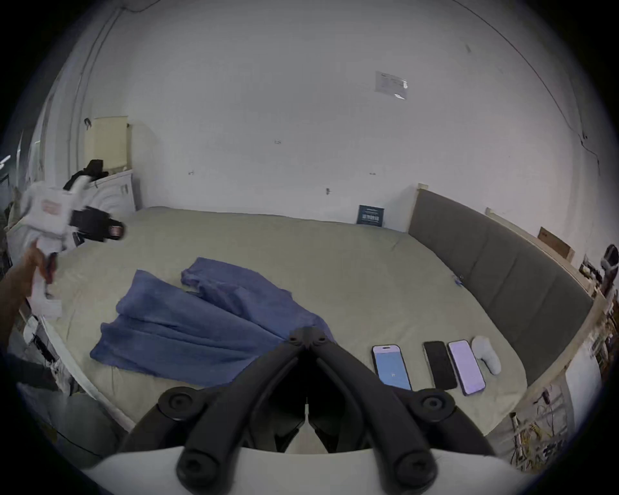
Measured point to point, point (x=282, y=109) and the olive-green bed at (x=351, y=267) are 99 centimetres apart.
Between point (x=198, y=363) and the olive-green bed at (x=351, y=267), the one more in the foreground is point (x=198, y=363).
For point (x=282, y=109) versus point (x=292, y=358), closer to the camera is point (x=292, y=358).
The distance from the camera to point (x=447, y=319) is 42 centimetres.
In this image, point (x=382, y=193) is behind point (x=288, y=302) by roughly 65 centimetres.
